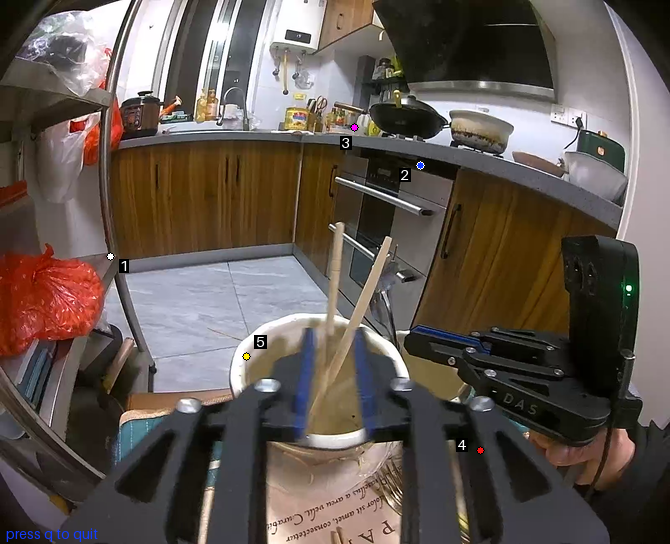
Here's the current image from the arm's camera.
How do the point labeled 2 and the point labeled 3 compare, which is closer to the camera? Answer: the point labeled 2
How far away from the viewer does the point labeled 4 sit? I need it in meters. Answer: 0.051 meters
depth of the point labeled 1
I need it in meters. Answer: 0.499 meters
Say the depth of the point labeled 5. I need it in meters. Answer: 0.115 meters
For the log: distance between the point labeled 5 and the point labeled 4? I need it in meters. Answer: 0.105 meters
